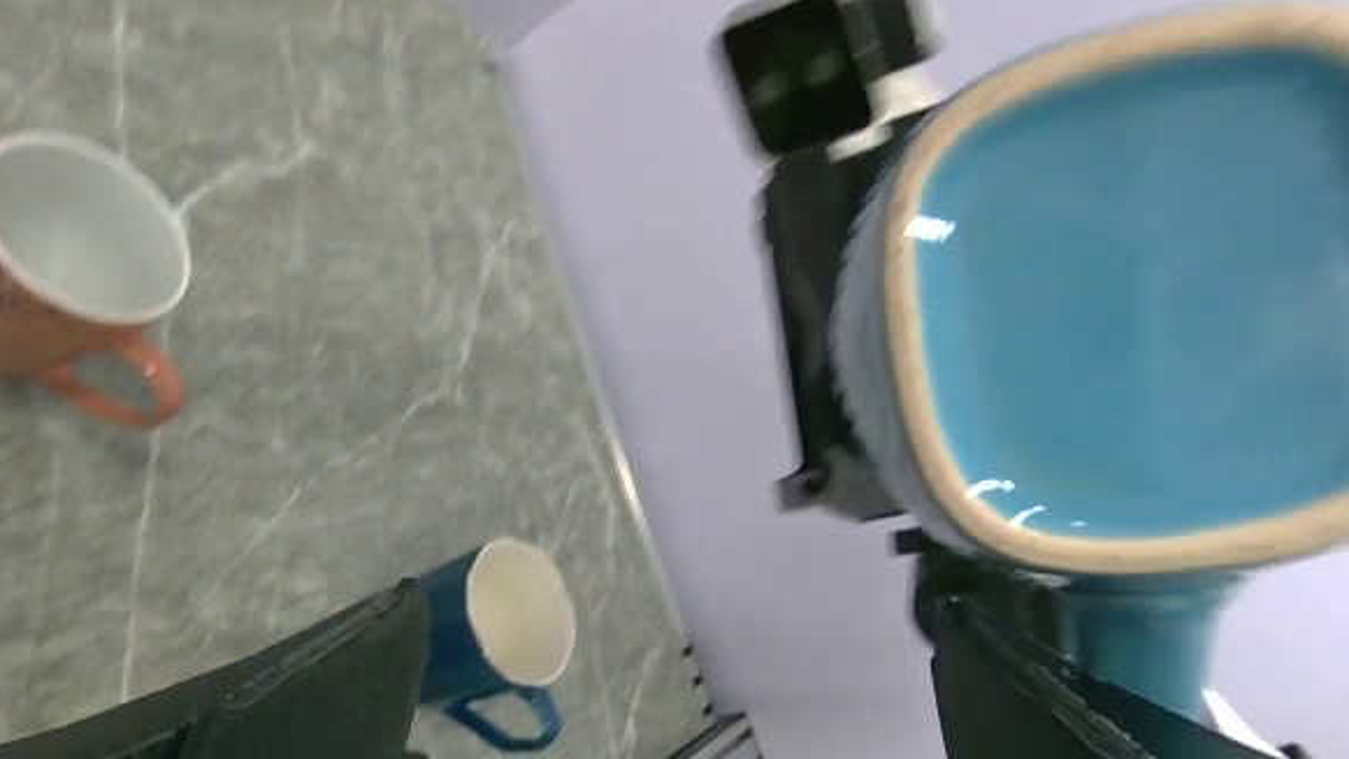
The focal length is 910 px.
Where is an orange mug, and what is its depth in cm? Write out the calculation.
Location: (80, 242)
Edge pixels: (82, 138), (82, 407)
Size in the image = 407 − 138 = 269 px
Actual size ≈ 12.3 cm
Distance from the camera = focal length × actual size / size in the image = 910 × 12.3 / 269 = 41.6 cm
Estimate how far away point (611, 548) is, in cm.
79.0
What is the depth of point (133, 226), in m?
0.398
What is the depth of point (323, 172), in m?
0.631
